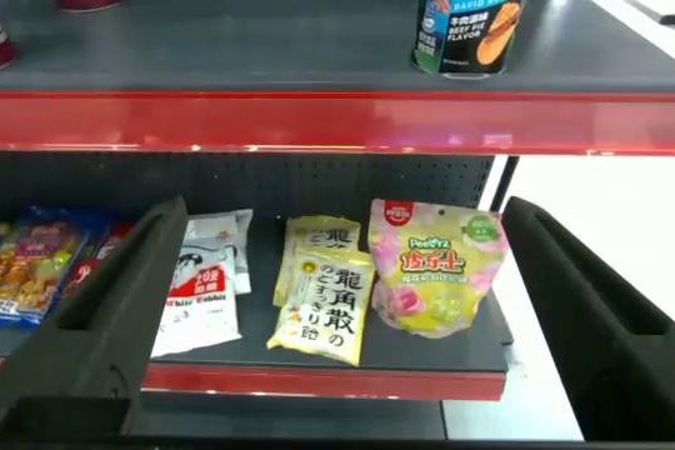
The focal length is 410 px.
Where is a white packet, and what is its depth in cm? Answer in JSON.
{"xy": [200, 313], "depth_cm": 60.7}
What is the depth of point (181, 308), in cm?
61.1
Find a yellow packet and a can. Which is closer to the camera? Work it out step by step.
Yellow packet: at (321, 314), depth ≈ 60.5 cm
Can: at (466, 26), depth ≈ 24.6 cm
Depths: 24.6 < 60.5
Closer: can
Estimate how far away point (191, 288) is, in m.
0.624
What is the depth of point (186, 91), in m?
0.270
